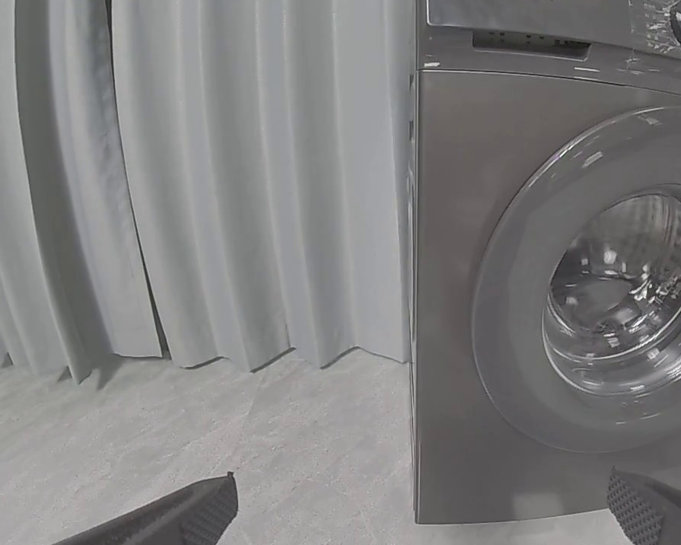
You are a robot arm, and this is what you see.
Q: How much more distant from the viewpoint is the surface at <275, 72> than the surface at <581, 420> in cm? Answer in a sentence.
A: Depth-wise, the surface at <275, 72> exceeds the surface at <581, 420> by 36 cm.
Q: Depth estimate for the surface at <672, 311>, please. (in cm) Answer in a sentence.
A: The camera's distance to the surface at <672, 311> comes out to 49 cm.
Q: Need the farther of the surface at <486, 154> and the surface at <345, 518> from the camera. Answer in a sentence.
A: Given the surface at <486, 154> and the surface at <345, 518>, the farther one from the lens is the surface at <345, 518>.
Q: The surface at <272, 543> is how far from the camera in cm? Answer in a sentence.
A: From the lens, the surface at <272, 543> is about 63 cm away.
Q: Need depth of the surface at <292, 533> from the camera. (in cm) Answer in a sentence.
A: The camera is separated from the surface at <292, 533> by 64 cm.
